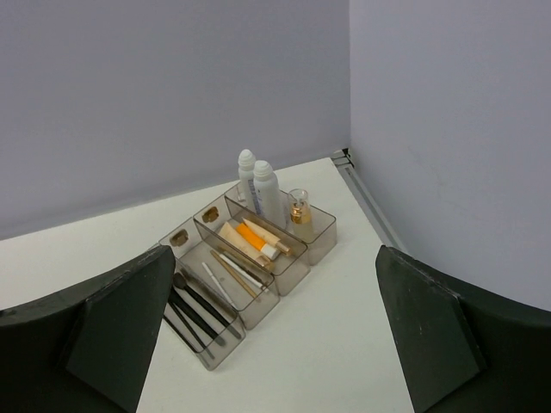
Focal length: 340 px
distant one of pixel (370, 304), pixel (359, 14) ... Pixel (359, 14)
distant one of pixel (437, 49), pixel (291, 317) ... Pixel (291, 317)
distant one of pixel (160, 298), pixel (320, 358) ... Pixel (320, 358)
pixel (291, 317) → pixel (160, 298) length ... 17 inches
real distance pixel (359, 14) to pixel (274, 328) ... 22 inches
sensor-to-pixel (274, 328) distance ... 21 inches
